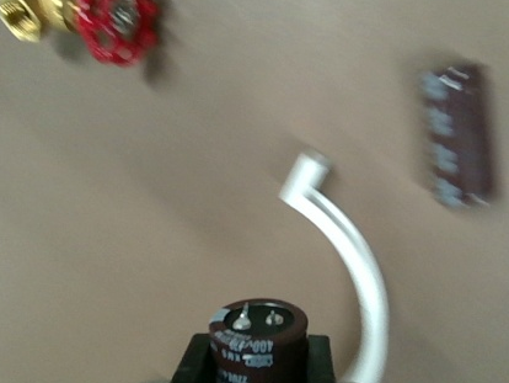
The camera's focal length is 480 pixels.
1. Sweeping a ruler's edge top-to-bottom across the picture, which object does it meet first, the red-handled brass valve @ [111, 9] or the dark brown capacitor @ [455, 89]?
the red-handled brass valve
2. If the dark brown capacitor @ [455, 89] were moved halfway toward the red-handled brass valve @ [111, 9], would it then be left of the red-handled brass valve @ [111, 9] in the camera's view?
no
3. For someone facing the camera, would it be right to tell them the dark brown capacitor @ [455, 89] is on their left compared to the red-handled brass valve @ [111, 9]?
yes
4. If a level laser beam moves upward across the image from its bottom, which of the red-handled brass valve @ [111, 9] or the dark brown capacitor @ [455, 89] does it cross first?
the dark brown capacitor
